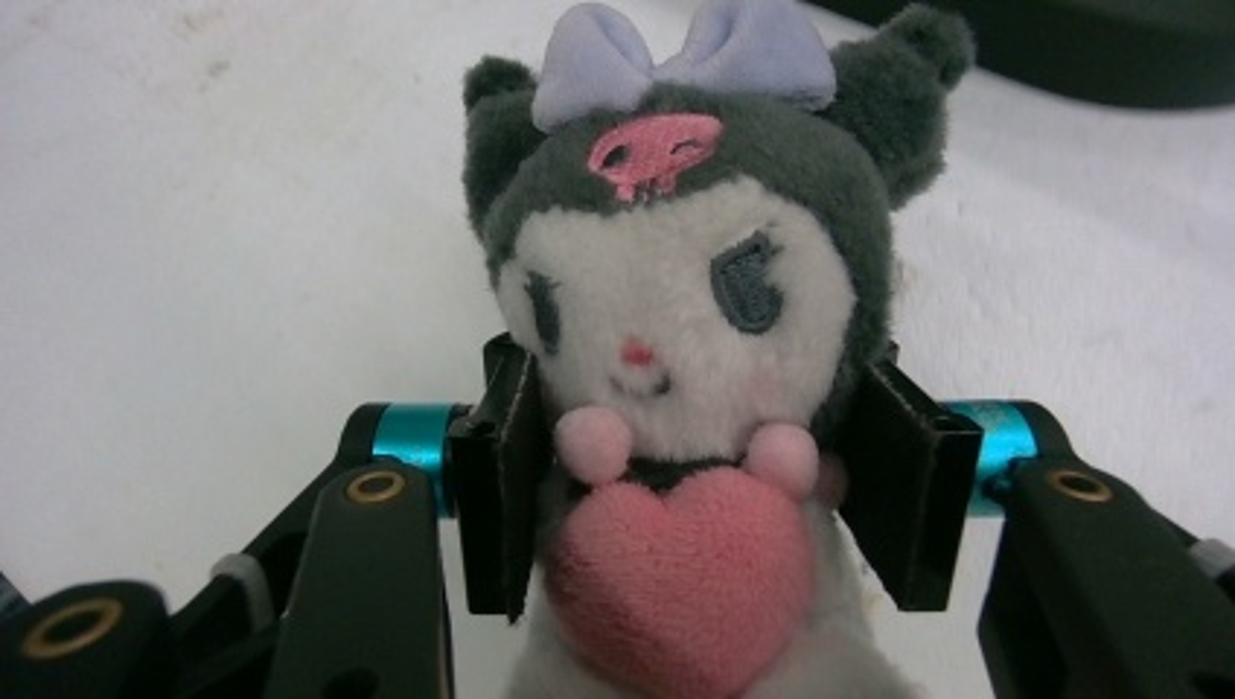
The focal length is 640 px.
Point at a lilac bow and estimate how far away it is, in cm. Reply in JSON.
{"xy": [752, 50], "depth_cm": 7.7}
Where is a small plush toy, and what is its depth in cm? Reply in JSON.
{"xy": [688, 182], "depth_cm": 6.8}
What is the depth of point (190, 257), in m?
0.21
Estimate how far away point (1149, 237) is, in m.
0.18
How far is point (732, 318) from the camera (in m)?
0.07
